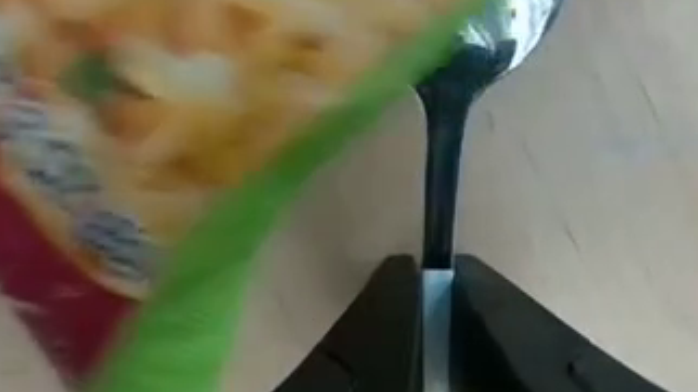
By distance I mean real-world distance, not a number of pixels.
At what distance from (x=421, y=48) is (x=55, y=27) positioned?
0.153 ft

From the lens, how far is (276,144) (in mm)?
93

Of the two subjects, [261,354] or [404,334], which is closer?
[404,334]

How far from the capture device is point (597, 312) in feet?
0.339

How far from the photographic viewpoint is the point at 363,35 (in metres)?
0.090

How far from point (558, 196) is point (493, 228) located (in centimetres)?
1.0

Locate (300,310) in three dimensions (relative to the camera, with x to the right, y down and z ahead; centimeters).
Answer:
(-0.7, 1.6, 10.3)

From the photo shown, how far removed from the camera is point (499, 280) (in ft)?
0.308

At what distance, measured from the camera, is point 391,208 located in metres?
0.099

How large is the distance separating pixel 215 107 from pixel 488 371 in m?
0.047

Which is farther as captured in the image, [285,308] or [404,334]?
[285,308]

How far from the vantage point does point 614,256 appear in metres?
0.102

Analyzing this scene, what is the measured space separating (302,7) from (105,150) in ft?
0.104

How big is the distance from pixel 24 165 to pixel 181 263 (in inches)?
0.94

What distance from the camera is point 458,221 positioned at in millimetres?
100

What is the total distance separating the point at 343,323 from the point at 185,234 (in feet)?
0.089

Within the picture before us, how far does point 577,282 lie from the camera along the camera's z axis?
10.2 cm

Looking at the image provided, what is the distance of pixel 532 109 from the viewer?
0.319ft

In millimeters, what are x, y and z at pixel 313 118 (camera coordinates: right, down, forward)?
(-5, -10, 93)

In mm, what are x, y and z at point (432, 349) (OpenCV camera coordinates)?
(12, 21, 98)
